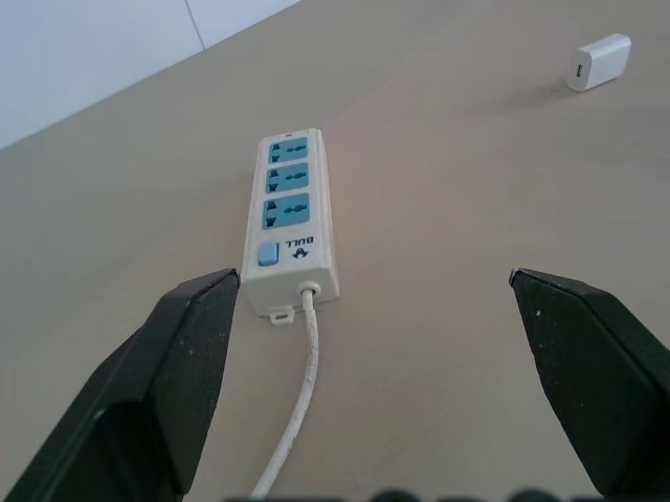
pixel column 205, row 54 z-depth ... 24.1in
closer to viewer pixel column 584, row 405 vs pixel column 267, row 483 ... pixel column 584, row 405
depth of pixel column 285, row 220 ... 10.1in
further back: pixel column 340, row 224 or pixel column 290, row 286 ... pixel column 340, row 224
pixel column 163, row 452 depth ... 2.5in
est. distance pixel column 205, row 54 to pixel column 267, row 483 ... 23.8in
